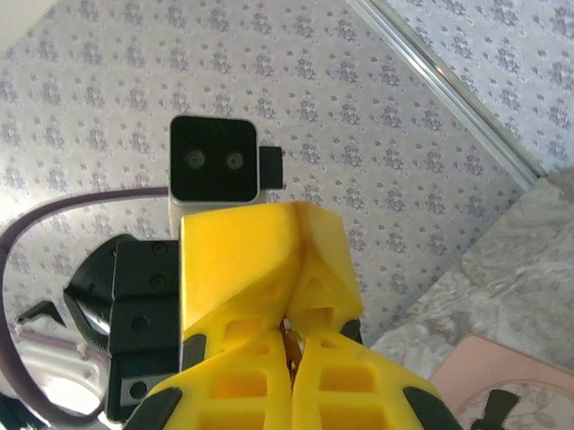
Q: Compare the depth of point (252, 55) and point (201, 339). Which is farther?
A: point (252, 55)
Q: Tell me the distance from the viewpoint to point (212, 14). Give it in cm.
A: approx. 71.1 cm
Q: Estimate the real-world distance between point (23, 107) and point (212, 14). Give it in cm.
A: approx. 42.6 cm
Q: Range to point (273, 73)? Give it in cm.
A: approx. 71.7 cm
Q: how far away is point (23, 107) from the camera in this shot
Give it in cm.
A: approx. 70.1 cm
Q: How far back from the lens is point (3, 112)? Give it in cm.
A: approx. 70.0 cm
